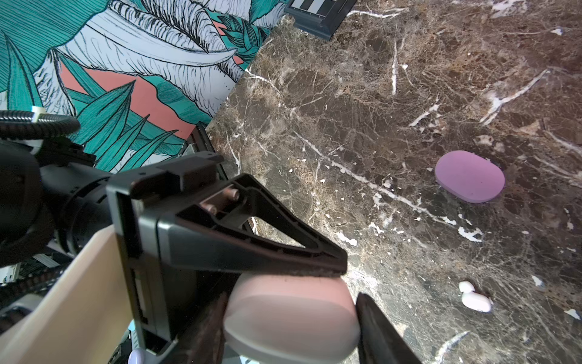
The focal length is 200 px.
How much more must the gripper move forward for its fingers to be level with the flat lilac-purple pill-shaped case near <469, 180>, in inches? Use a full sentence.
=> Along where the gripper points, the separation between its tips and the flat lilac-purple pill-shaped case near <469, 180> is 5.1 inches.
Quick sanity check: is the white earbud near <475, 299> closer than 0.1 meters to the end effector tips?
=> no
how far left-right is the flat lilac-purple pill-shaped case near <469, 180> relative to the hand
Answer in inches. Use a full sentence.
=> The side offset from the fingertips to the flat lilac-purple pill-shaped case near <469, 180> works out to 7.5 inches to the right.
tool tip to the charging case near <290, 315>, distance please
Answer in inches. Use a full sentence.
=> Measured from the fingertips, the charging case near <290, 315> is 0.4 inches away.
